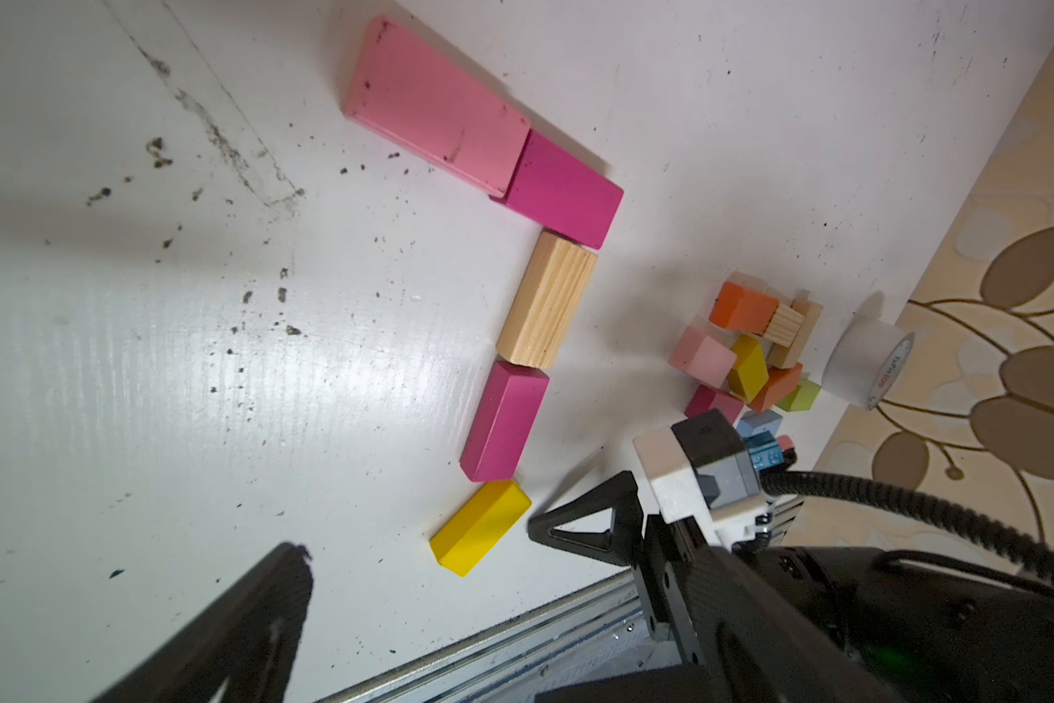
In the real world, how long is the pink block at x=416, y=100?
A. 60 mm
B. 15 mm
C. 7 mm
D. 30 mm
A
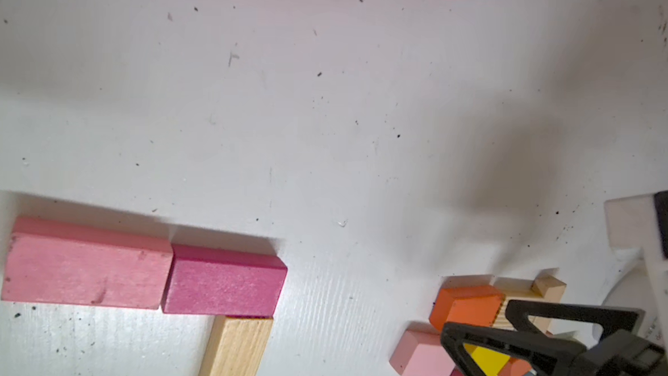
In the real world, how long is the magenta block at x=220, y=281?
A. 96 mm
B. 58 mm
B
